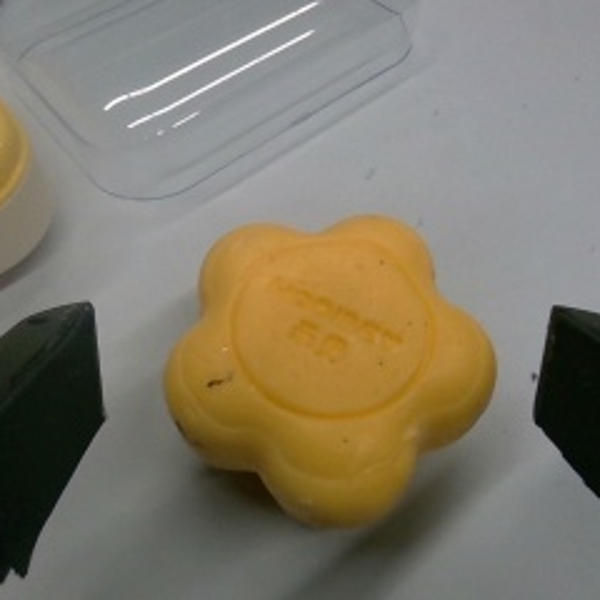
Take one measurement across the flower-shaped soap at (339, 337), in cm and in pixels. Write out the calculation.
Actual span ≈ 6.2 cm
Edge pixels: (218, 468), (427, 245)
Span in the image = √((427 - 218)² + (468 - 245)²) = 306 px
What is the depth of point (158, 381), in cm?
13.2
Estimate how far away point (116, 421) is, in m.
0.128
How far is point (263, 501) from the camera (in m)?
0.118
